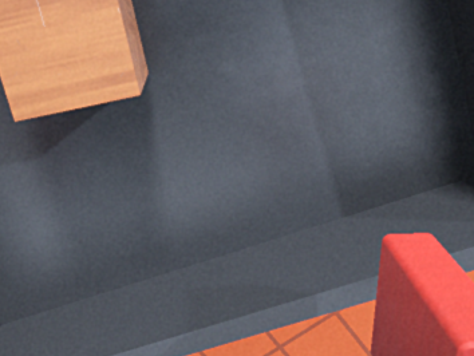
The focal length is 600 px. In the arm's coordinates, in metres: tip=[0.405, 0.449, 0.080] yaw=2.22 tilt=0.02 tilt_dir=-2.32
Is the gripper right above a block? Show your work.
Block: pixel (64, 38)
Going straight down, the gripper lands at: (149, 207)
Gap right in the picture ~ -0.012 m
Gap up in the picture ~ 0.043 m
Picture right, in the arm's axes = (cos(yaw), sin(yaw)) = (cos(2.22), sin(2.22)) = (-0.605, 0.797)
Picture up, in the arm's axes = (-sin(yaw), cos(yaw)) = (-0.797, -0.605)
Move = gap right * picture right + gap up * picture up = -0.012 * (-0.605, 0.797) + 0.043 * (-0.797, -0.605) = (-0.027, -0.036) m
Goal = tip + move = (0.405, 0.449) + (-0.027, -0.036) = (0.378, 0.413) m
Length of the move = sqrt((-0.027)**2 + (-0.036)**2) = 0.045 m
Lined up (within 0.02 m)? 0.045 >= 0.02, so no
